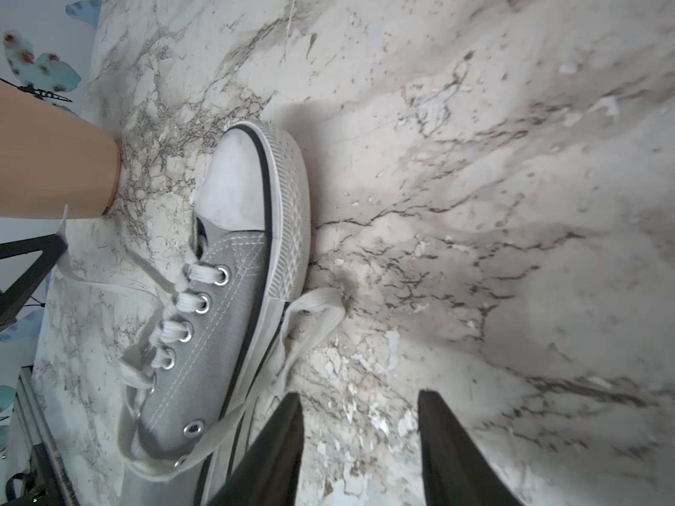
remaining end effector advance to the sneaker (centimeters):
4.1
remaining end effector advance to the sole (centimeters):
7.4
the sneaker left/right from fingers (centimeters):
left 7.3
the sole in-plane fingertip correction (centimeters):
left 3.5; up 3.6
